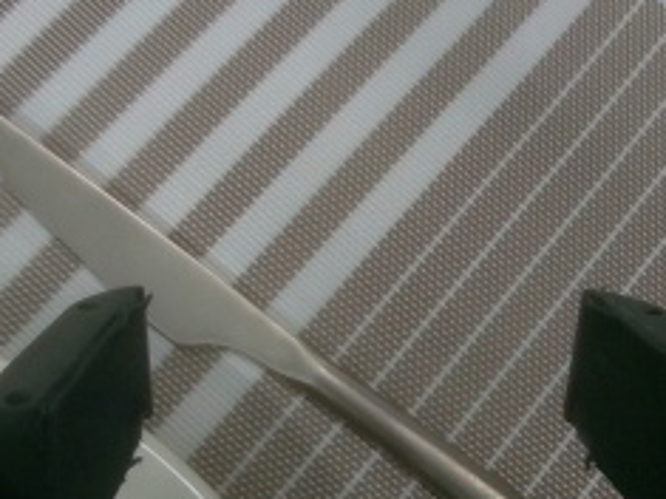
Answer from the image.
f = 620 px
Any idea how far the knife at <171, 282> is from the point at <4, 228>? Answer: ~4.9 centimeters
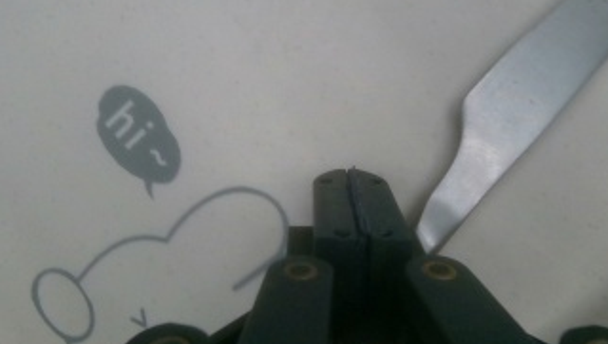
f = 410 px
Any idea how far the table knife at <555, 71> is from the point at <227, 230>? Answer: ~10.2 centimeters
